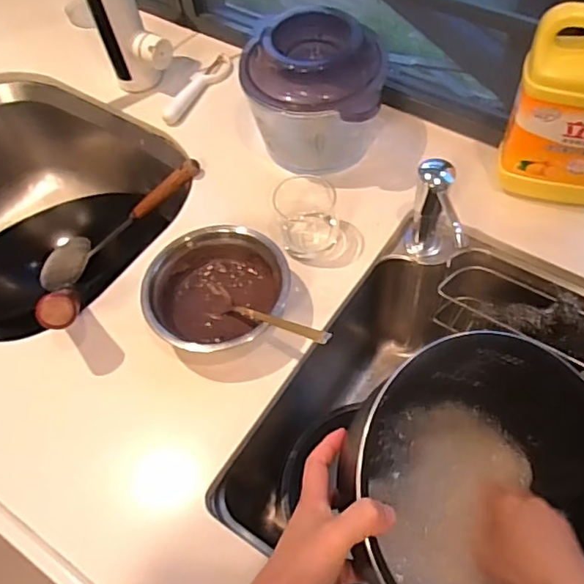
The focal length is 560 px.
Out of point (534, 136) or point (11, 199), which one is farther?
point (11, 199)

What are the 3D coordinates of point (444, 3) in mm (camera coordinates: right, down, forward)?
(202, -382, 733)

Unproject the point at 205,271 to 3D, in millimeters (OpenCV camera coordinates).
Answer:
(-98, -23, 647)

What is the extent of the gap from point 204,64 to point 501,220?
501mm

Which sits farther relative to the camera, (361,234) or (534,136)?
(361,234)

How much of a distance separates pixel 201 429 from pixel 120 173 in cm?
55.3

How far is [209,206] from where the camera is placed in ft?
2.357

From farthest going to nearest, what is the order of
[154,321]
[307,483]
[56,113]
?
[56,113]
[154,321]
[307,483]

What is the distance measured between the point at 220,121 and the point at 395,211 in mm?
292

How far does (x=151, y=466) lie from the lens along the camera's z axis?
0.724m

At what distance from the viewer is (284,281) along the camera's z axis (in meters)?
0.585

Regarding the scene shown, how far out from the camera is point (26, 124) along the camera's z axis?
93.5cm

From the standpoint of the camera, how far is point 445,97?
2.519ft

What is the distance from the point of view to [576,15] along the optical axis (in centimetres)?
50.4

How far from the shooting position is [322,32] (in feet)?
2.202

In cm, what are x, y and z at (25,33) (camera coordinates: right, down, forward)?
(-52.2, -50.8, 114.0)

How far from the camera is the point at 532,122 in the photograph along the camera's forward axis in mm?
576

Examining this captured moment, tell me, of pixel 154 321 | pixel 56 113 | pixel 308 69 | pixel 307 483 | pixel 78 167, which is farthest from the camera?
pixel 78 167

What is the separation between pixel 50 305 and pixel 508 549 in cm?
45.1

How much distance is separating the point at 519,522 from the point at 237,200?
486 mm

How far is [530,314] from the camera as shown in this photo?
61.8 cm

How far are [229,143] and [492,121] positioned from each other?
0.355m

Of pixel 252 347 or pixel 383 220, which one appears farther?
pixel 383 220
